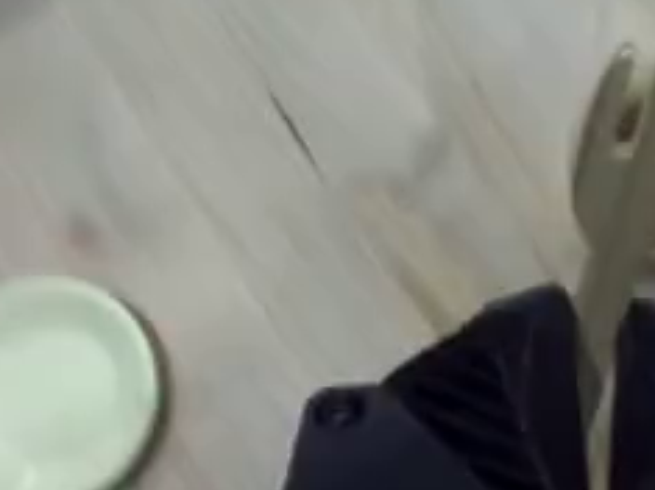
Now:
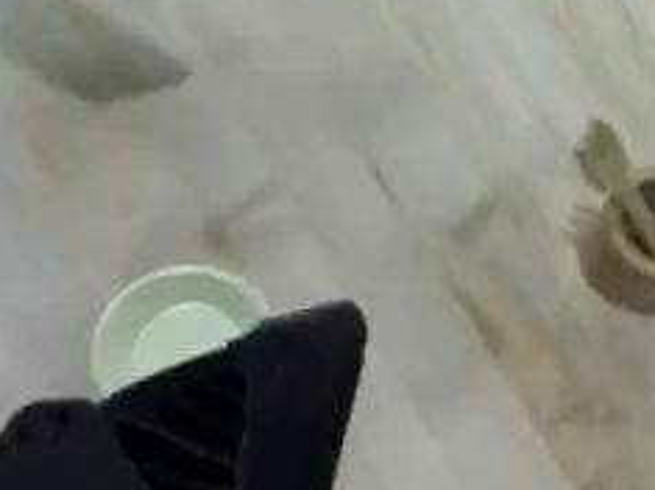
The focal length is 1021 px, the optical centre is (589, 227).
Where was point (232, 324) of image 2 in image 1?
[104, 351]
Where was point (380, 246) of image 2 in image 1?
[292, 213]
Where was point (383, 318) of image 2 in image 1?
[301, 314]
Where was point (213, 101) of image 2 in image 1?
[61, 35]
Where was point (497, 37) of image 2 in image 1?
out of view
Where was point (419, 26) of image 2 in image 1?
out of view
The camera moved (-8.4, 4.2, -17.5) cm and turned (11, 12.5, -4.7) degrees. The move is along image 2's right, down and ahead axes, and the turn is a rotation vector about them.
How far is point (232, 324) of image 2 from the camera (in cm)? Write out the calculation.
Same point in image 1: (104, 351)
Lens distortion: small
Corrected for the turn = (104, 351) rotated by (-11, -12.5, 4.7) degrees = (-257, 533)
Shift in x = -257 − 232 = -489 px
Pixels from centre = -257 − 589 = -846 px
Depth = (focal length × move right − pixels from centre × move ahead) ÷ shift = (1021 × (-8.4) − (-846) × (-17.5)) ÷ (-489) = (-8576.4 − 14805) ÷ (-489) = -23381.4 ÷ (-489) = 47.8 cm
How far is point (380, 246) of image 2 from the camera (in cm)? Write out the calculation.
Same point in image 1: (292, 213)
Lens distortion: small
Corrected for the turn = (292, 213) rotated by (-11, -12.5, 4.7) degrees = (17, 383)
Shift in x = 17 − 380 = -363 px
Pixels from centre = 17 − 589 = -572 px
Depth = (focal length × move right − pixels from centre × move ahead) ÷ shift = (1021 × (-8.4) − (-572) × (-17.5)) ÷ (-363) = (-8576.4 − 10010) ÷ (-363) = -18586.4 ÷ (-363) = 51.2 cm
